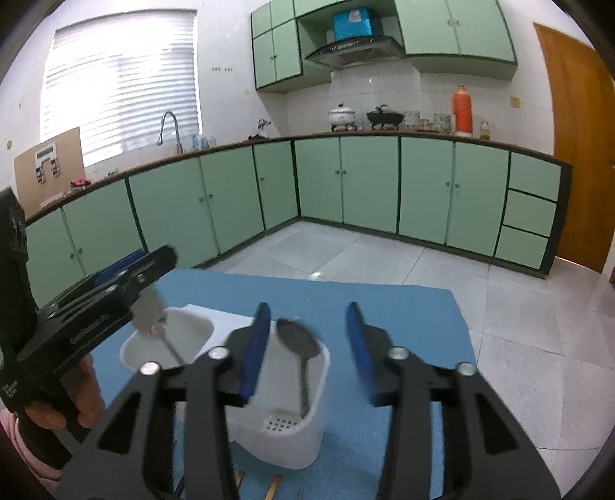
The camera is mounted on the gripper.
Estimate depth: the metal spoon at (298, 342). (in cm) A rough figure will do.
13 centimeters
Say which is more distant from the camera: the white utensil holder at (292, 442) or the blue mat at (404, 319).
The blue mat
How far away does the spatula-like utensil at (148, 314) sit from the point where this was shot? (in cm) A rough figure will do.
15 centimeters
What's the camera depth reading for the point at (177, 86)? (in cm) A rough figure will do.
137 centimeters
What's the range from the camera to the point at (252, 111)? (in cm) A rough figure will do.
201 centimeters
depth check: the point at (186, 327) vs the point at (369, 172), which is farther
The point at (369, 172)
Which sits further from the lens, the point at (331, 99) or the point at (425, 209)?
The point at (331, 99)
Report the depth value at the point at (361, 295). (in cm) A rough figure will do.
35 centimeters
